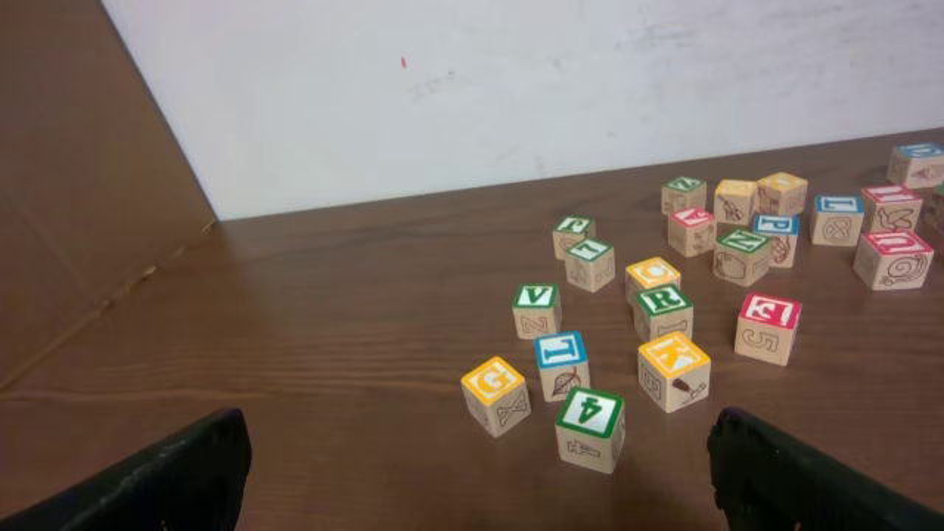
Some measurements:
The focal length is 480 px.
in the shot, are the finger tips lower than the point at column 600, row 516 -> No.
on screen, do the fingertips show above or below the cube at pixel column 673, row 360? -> Below.
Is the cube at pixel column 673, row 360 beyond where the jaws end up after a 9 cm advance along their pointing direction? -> Yes.
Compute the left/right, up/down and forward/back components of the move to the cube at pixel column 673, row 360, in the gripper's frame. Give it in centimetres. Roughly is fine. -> 11 cm to the right, 10 cm down and 15 cm forward.
